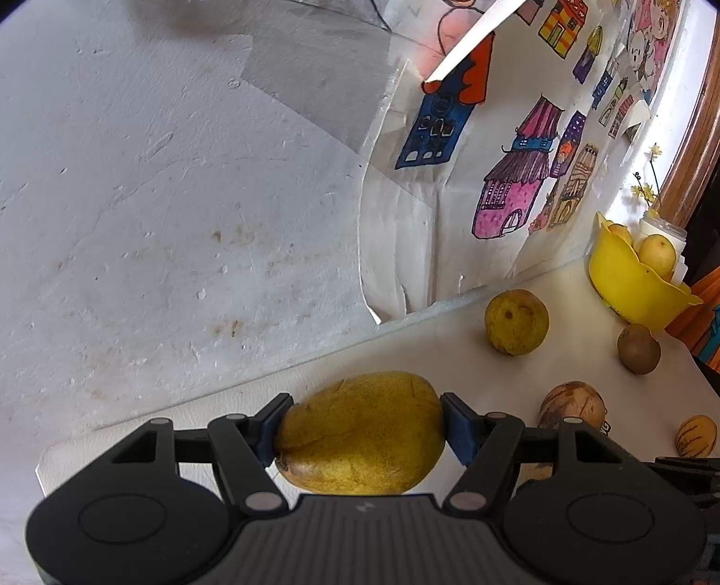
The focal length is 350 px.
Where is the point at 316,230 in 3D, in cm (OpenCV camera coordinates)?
(-1.9, -2.7, 15.1)

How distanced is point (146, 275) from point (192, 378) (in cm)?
6.6

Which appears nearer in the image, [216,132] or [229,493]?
[229,493]

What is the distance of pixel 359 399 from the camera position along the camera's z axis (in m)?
0.119

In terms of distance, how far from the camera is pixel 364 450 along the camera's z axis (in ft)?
0.344

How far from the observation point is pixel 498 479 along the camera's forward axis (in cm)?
6.3

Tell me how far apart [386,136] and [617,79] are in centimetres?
27.8

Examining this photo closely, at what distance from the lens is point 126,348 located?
0.396ft

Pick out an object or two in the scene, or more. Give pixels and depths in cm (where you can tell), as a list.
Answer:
- small striped fruit (696, 435)
- large yellow pear (363, 434): 10.8 cm

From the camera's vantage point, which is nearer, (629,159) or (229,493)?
(229,493)

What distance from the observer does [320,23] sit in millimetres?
89

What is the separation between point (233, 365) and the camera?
0.553 feet

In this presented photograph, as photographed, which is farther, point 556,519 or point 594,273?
point 594,273

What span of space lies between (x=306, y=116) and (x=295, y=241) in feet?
0.181

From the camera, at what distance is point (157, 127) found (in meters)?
0.083

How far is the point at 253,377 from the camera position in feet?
0.586

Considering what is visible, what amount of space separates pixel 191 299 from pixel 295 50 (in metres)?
0.102

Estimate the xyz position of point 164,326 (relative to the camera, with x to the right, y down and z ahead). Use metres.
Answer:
(-0.082, 0.013, 0.128)
